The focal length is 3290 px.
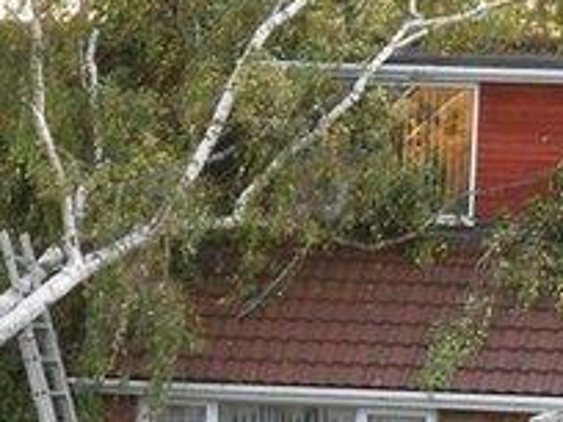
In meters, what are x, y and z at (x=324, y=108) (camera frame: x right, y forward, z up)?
(0.38, 29.61, 0.92)

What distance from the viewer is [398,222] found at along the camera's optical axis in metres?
30.5

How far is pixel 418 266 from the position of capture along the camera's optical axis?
30543mm

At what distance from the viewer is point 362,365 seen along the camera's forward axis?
29.4 m

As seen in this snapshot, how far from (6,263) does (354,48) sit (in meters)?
3.93

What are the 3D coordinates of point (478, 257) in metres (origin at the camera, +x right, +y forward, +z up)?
(1.83, 30.55, -0.44)

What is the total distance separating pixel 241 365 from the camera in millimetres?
29539

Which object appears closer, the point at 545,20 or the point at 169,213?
the point at 169,213

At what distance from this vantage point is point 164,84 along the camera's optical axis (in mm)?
29893

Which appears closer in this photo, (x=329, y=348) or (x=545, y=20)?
(x=329, y=348)

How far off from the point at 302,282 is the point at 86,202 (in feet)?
9.45

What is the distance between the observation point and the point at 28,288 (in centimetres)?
2820

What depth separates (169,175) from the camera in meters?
28.3

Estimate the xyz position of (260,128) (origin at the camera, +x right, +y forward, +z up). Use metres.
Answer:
(-0.18, 29.00, 0.73)

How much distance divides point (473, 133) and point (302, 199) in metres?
2.26

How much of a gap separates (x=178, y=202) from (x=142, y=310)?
101 centimetres

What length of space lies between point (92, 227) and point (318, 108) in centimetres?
250

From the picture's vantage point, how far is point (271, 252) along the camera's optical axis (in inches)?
1201

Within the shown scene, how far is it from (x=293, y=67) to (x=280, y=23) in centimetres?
68

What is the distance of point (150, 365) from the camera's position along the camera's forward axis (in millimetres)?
28906
